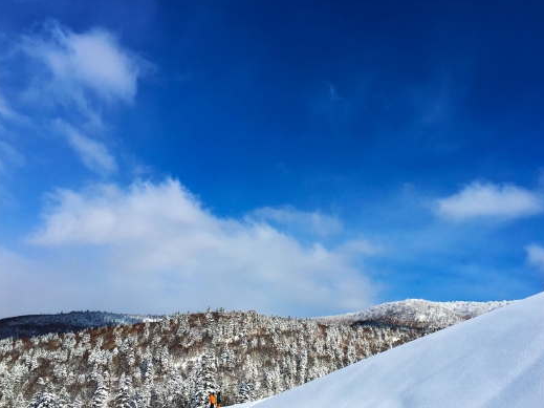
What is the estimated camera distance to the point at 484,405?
9562 mm

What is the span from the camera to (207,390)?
50.8 metres

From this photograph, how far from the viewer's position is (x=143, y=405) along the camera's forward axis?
73.9m

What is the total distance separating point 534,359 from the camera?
10124mm

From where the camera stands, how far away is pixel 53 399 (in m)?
58.8

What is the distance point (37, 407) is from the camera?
5724cm

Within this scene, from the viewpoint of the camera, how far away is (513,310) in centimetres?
1397

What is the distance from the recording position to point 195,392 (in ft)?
169

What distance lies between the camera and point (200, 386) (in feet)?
169
